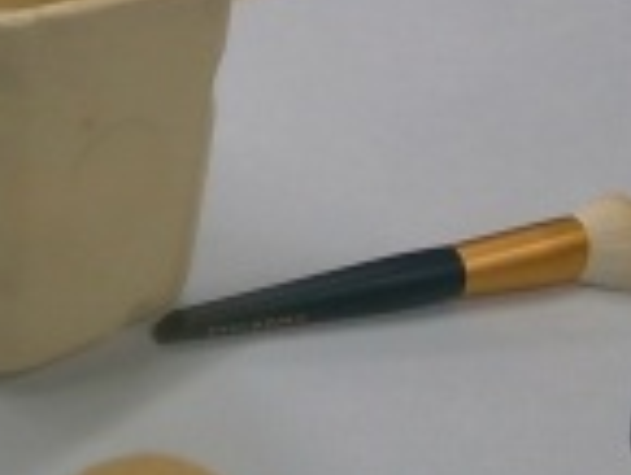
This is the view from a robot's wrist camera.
Is the spot at pixel [241, 58] in front of the spot at pixel [102, 224], as seen from the camera? Return JSON.
Answer: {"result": false}
Work out how far the spot at pixel [332, 237] is from the camera's viewpoint. Measure in mm. Return JSON.
Answer: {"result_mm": 335}
Is it the spot at pixel [58, 50] or the spot at pixel [128, 337] that's closer to the camera? Return JSON.
Answer: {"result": "spot at pixel [58, 50]"}
Is the spot at pixel [2, 76] in excess of 400 mm from the lens? Return JSON.
Answer: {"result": false}
what is distance of the spot at pixel [411, 407] to the camera
Measure in mm. Return JSON.
Answer: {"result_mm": 274}
